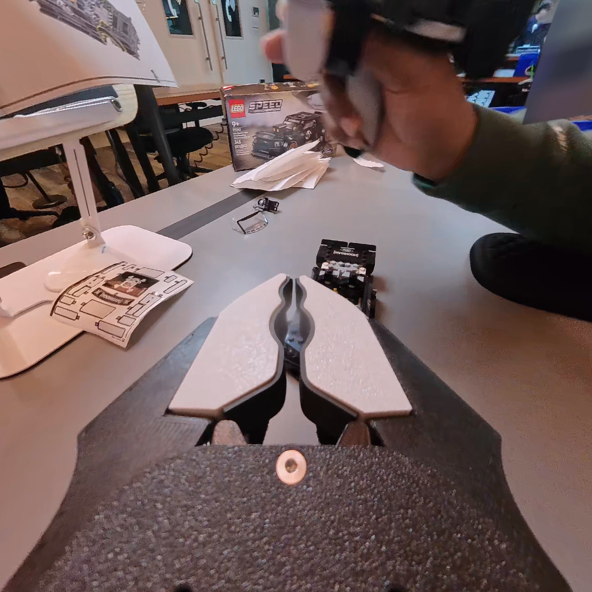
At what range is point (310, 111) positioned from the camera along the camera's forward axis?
548 mm

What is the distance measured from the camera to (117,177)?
2.47 metres

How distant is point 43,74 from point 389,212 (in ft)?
1.35

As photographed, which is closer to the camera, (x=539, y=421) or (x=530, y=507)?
(x=530, y=507)

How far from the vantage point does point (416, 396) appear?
68mm

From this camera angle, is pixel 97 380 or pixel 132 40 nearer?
pixel 97 380

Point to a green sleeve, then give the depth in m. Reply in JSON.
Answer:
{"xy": [512, 179], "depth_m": 0.207}

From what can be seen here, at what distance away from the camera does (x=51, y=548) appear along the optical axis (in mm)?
42

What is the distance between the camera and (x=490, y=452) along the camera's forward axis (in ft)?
0.18

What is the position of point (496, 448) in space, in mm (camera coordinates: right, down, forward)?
(127, 96, 157)

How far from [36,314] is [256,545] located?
33.9 centimetres

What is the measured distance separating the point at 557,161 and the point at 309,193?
0.35 metres

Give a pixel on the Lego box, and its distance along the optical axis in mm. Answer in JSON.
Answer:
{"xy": [276, 124], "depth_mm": 541}

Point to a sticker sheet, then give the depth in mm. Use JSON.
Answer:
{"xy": [122, 301], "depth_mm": 255}

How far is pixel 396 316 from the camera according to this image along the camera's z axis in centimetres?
25.0

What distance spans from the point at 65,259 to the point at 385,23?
0.41m

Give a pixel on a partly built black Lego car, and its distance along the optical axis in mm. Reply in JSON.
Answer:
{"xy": [347, 272], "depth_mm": 255}

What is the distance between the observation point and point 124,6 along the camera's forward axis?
234mm

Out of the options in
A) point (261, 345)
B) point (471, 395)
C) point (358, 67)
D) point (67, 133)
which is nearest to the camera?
point (261, 345)

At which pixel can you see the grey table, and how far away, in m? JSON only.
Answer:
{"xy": [456, 351], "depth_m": 0.219}

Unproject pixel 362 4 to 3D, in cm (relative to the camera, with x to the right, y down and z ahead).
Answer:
(3.6, -15.9, 13.5)

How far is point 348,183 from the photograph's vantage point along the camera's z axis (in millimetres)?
516
